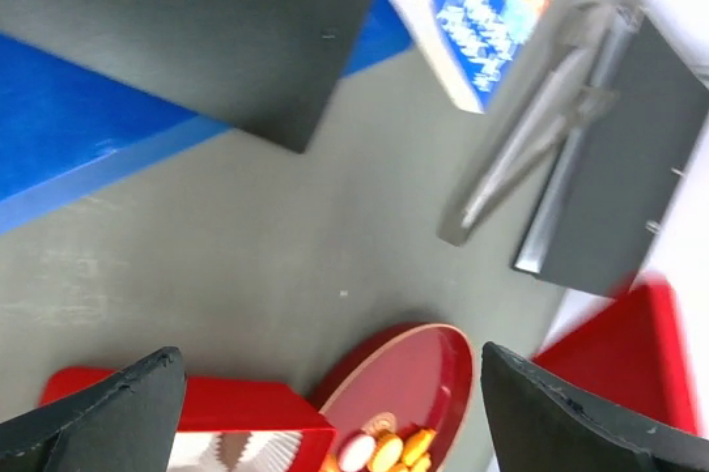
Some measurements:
In this image, the depth of the paper liner @ [270, 453] is roughly 41 cm.
Seen from the wrist camera, the paper liner @ [270, 453] is offset from the fingertips by 5 cm left.
The axial distance from the jaws to the red tray @ [406, 381] is 20 cm.
To be in line with the red tray @ [406, 381], the fingertips should slide 8 cm right.
